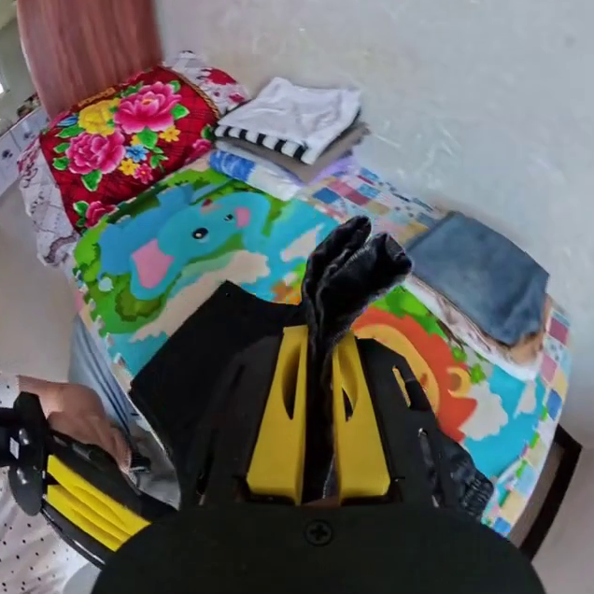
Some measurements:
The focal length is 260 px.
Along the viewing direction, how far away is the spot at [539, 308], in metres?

Close to 0.510 metres.

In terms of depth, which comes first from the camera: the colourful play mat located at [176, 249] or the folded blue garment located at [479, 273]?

Looks like the folded blue garment.

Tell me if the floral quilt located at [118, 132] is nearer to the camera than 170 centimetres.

yes

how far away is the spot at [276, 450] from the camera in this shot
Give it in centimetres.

6.3 centimetres, roughly.

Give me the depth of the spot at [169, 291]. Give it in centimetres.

The camera is 68.6 centimetres from the spot at [169, 291].

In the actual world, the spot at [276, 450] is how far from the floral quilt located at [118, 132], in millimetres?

Around 1303 millimetres, point to point.

